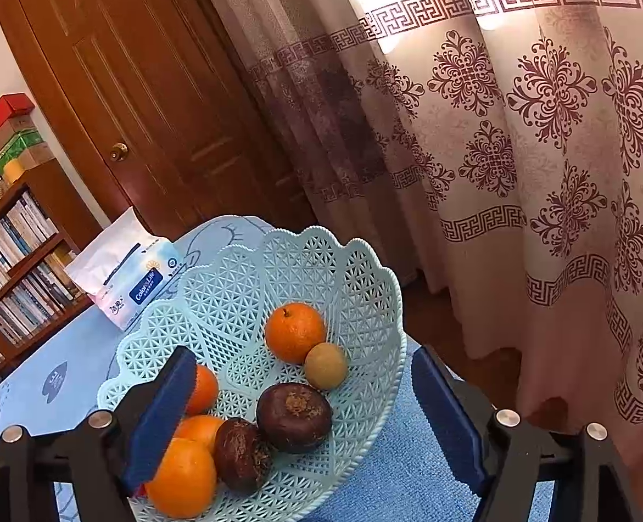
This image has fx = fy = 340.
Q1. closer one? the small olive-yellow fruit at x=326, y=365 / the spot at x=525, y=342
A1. small olive-yellow fruit at x=326, y=365

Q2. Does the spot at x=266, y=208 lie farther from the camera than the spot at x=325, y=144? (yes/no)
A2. Yes.

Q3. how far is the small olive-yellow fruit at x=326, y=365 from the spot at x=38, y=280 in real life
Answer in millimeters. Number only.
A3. 1443

